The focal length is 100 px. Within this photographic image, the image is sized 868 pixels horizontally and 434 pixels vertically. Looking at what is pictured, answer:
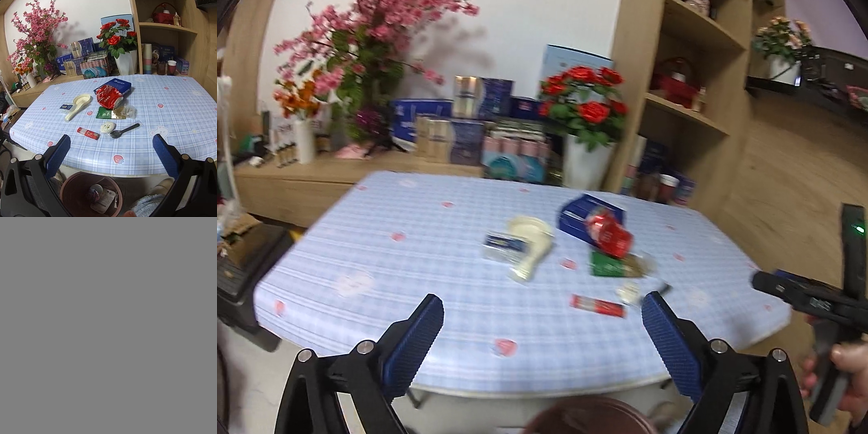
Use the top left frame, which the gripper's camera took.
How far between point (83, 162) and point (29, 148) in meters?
0.300

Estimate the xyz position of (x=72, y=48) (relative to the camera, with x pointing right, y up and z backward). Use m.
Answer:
(-0.332, 0.544, -0.792)

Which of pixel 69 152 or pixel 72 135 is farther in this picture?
pixel 72 135

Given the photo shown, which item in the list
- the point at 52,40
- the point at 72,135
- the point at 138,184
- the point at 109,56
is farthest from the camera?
the point at 52,40

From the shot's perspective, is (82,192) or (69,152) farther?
(82,192)

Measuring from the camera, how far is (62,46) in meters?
0.831

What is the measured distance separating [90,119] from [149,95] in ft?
0.952

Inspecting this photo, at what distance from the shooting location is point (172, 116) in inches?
13.12

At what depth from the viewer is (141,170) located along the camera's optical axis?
0.746 ft

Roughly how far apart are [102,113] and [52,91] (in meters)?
0.542

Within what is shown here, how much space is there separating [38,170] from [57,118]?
0.430 m

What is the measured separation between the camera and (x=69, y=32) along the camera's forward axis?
826 mm

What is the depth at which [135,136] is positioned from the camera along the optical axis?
1.000 ft

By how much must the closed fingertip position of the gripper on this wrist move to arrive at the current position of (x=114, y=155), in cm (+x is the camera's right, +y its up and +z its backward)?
(1.0, -9.8, -14.0)

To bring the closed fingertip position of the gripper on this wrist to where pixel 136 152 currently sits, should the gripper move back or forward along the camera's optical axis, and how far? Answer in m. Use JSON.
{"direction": "forward", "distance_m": 0.134}

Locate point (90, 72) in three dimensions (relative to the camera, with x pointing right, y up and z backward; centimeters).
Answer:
(-13.1, 26.4, -72.2)

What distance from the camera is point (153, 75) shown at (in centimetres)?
61.1

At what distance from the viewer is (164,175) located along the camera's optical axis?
208mm

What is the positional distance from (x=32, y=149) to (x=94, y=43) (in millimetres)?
922

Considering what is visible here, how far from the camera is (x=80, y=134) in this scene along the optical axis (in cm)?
35.1

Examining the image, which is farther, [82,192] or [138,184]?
[138,184]

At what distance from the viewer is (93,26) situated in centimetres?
75.9

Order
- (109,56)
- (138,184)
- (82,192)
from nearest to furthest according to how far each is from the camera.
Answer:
1. (82,192)
2. (138,184)
3. (109,56)

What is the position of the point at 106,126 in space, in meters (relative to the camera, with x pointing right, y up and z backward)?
(-0.006, -0.061, -0.338)

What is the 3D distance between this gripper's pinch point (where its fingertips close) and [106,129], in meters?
0.206

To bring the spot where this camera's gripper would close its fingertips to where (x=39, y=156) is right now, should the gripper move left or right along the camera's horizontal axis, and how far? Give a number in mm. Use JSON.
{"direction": "left", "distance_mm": 65}

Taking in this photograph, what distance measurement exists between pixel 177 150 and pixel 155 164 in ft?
0.268
